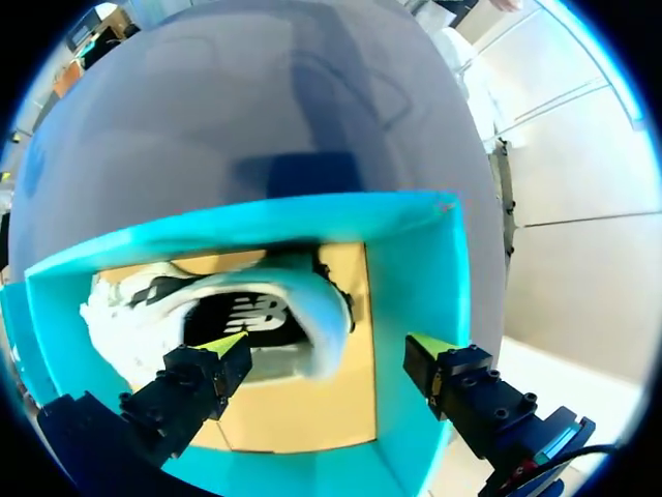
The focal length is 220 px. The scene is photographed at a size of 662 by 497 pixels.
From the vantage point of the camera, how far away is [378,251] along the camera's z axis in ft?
0.618

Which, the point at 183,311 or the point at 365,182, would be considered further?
the point at 365,182

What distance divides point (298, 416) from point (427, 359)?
0.215 metres

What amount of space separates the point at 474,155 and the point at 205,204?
0.367m

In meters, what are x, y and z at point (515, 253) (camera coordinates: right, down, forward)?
(1.217, -0.001, 1.048)

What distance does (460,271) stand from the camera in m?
0.086

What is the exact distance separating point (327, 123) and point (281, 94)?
0.237ft

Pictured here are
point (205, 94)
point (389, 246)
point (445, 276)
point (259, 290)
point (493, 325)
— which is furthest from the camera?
point (493, 325)

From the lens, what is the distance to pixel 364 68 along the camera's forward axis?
0.229m

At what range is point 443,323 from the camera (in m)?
0.100

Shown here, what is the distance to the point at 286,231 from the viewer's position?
11.7cm

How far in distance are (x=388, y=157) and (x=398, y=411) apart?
26.9 centimetres

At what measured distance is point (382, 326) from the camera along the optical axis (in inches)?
7.57

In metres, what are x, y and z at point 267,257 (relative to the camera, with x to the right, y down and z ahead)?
(-0.060, 0.004, 0.204)

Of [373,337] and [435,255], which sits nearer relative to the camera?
[435,255]

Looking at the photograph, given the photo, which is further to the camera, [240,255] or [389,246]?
[240,255]

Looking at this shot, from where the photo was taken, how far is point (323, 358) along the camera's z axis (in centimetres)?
9.9

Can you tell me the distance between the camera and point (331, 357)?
0.329 feet

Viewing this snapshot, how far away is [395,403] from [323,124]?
11.91 inches

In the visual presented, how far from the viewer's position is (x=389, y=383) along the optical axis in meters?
0.184

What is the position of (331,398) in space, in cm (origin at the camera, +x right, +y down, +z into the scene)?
(0.2, 16.9, 21.5)

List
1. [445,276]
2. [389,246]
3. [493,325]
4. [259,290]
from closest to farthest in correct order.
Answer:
[445,276] < [259,290] < [389,246] < [493,325]

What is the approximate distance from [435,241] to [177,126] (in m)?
0.304
